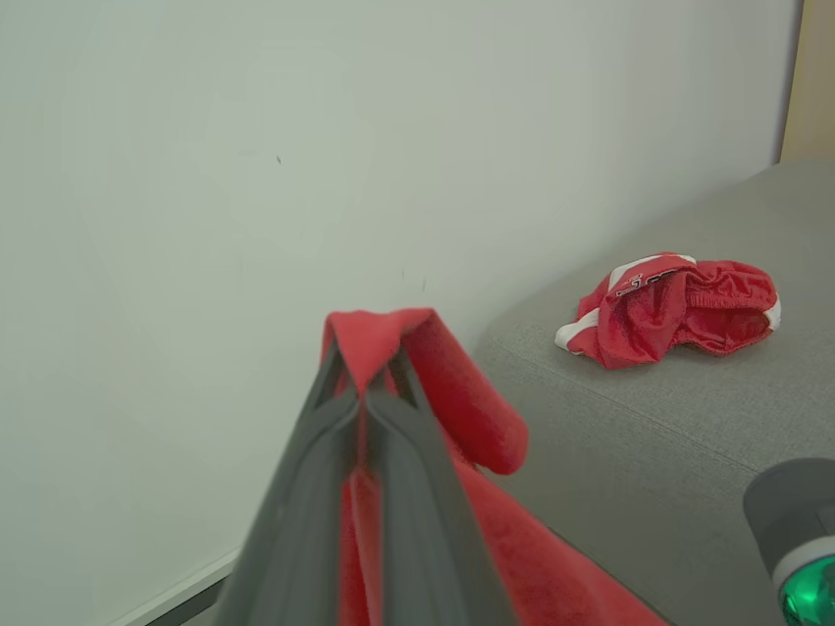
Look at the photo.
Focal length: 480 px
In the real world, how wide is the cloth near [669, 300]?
4 inches
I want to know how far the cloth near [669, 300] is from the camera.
19 inches
